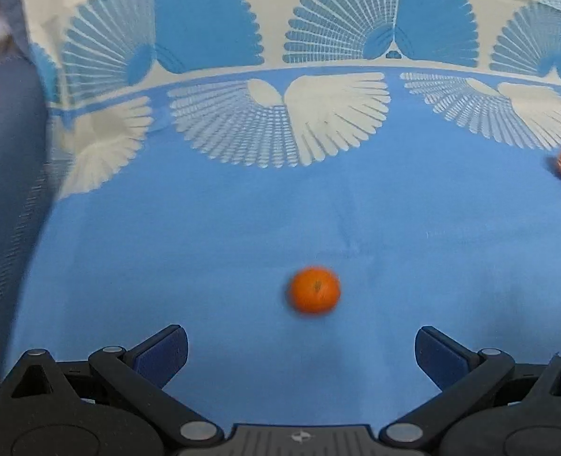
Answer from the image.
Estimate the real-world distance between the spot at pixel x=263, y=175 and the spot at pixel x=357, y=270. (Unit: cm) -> 14.1 cm
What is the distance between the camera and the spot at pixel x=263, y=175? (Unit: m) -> 0.355 m
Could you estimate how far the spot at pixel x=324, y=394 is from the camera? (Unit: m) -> 0.224 m
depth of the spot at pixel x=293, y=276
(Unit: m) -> 0.285 m
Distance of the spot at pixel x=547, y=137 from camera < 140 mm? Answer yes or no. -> no
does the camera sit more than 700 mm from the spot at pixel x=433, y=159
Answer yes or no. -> no
